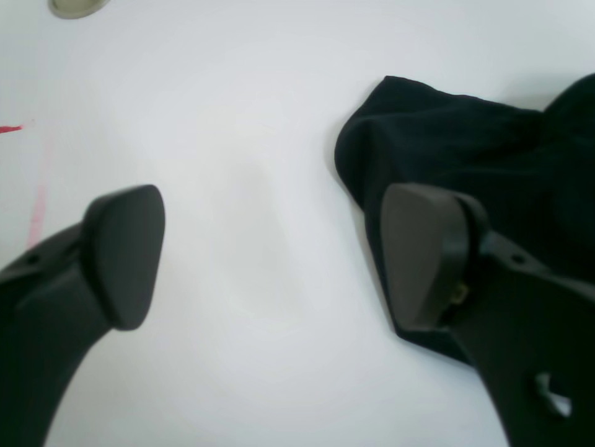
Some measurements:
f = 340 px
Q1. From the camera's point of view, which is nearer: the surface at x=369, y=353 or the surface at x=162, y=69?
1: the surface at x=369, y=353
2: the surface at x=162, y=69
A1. 1

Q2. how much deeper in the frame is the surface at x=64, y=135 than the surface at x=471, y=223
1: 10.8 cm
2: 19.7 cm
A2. 2

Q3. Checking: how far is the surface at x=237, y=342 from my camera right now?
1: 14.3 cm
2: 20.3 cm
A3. 2

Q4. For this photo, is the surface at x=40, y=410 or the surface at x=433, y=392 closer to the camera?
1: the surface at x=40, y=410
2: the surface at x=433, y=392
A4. 1

